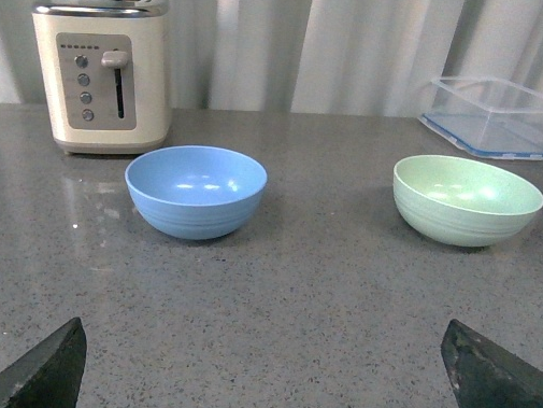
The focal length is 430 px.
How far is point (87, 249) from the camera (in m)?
0.39
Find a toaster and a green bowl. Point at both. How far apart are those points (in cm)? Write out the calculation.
Toaster: at (102, 41), depth ≈ 47.7 cm
Green bowl: at (498, 200), depth ≈ 45.5 cm
Offset across the image ≈ 46.5 cm
Depth offset = 47.7 − 45.5 = 2.2 cm
Straight-line distance = √(offset across the image² + depth offset²) = √(46.5² + 2.2²) = 46.6 cm
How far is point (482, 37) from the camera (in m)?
0.74
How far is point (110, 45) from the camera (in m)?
0.48
